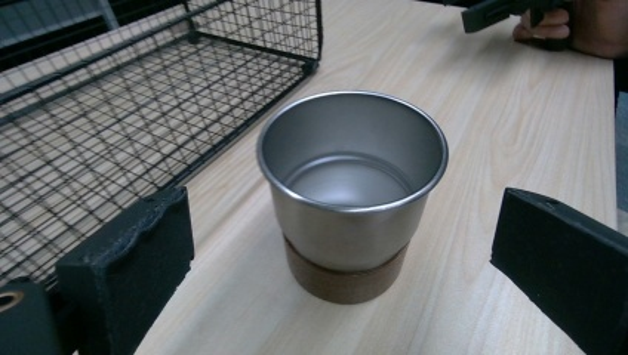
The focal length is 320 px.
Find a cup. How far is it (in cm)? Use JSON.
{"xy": [351, 145], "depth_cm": 18.1}
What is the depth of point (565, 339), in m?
0.154
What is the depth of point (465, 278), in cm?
17.7
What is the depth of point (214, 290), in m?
0.179
